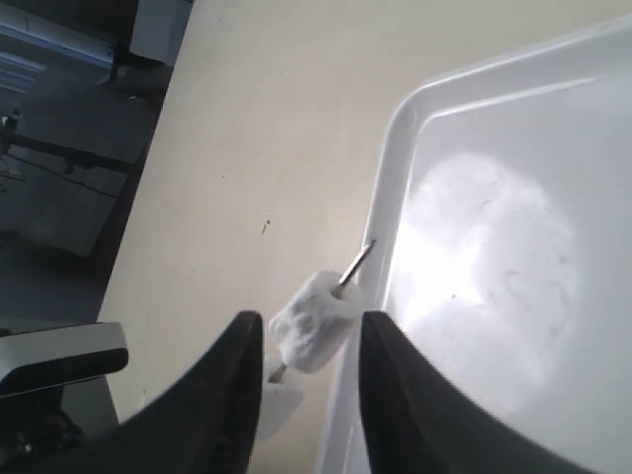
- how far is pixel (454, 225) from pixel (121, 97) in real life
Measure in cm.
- 213.1 cm
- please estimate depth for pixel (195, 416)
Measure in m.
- 0.073 m
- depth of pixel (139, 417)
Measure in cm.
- 7.3 cm
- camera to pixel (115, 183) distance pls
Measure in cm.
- 174.1 cm
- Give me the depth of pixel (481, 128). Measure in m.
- 0.235 m
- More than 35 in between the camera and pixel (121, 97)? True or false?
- true
